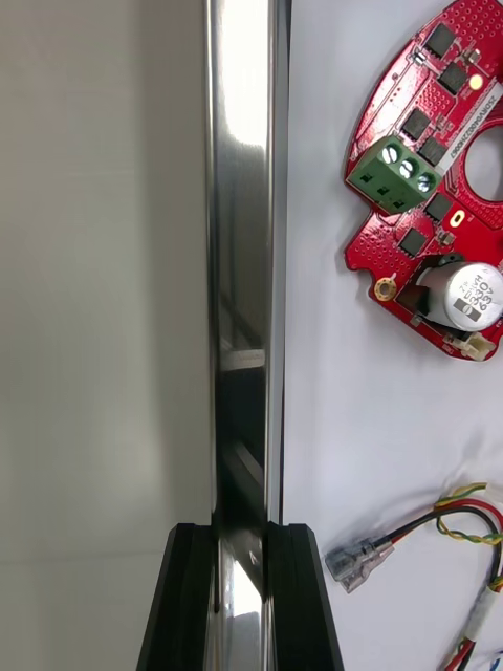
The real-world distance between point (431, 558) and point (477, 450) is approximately 0.051 meters.
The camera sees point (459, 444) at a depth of 0.158 meters.
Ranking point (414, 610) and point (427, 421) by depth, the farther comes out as point (414, 610).
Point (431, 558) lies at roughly 0.171 meters from the camera.
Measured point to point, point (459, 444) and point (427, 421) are 0.018 meters apart.
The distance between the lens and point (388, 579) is 0.171 meters.
